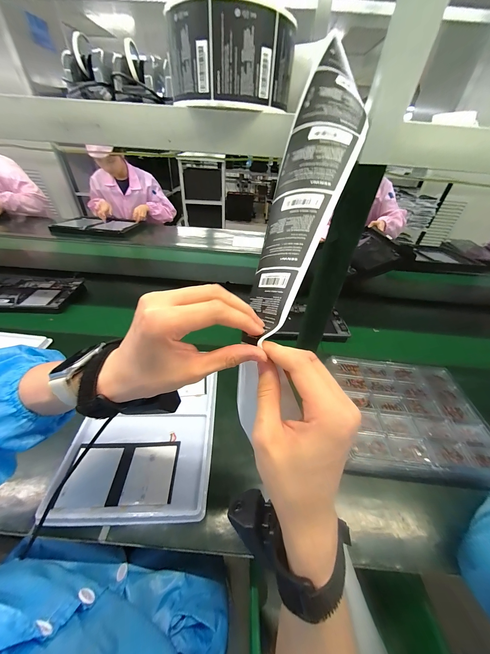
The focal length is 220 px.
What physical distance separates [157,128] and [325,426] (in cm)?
43.9

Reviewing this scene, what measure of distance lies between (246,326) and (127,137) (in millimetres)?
366

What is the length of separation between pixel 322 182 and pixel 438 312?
2.927 ft

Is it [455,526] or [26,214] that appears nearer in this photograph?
[455,526]

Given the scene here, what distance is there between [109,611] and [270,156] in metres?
0.623

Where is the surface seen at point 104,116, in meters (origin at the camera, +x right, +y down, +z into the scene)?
(-0.199, -0.298, 0.318)

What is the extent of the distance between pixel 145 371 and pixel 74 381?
8.5 cm

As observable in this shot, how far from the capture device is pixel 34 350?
283mm

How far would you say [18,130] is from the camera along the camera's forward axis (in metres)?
0.356

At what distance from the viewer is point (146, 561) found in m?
0.367

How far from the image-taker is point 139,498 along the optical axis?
1.147 feet

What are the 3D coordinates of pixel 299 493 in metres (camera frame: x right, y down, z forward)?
(0.037, 0.112, 0.151)

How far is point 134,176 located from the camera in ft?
4.448

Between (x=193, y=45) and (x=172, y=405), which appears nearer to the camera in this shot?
(x=172, y=405)

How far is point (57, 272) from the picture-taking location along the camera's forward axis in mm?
868

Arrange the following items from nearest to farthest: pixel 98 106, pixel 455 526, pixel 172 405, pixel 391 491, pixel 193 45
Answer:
pixel 172 405 < pixel 193 45 < pixel 98 106 < pixel 455 526 < pixel 391 491

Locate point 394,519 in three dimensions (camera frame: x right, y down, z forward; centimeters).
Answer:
(26.2, 33.7, 39.3)

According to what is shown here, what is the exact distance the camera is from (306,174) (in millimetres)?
223

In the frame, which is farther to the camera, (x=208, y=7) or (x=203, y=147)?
(x=203, y=147)

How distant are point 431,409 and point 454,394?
0.081 m

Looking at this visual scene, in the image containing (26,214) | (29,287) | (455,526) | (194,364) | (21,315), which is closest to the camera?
(194,364)

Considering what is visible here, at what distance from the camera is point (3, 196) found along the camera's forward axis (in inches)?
53.26

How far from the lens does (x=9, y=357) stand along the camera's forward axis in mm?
258
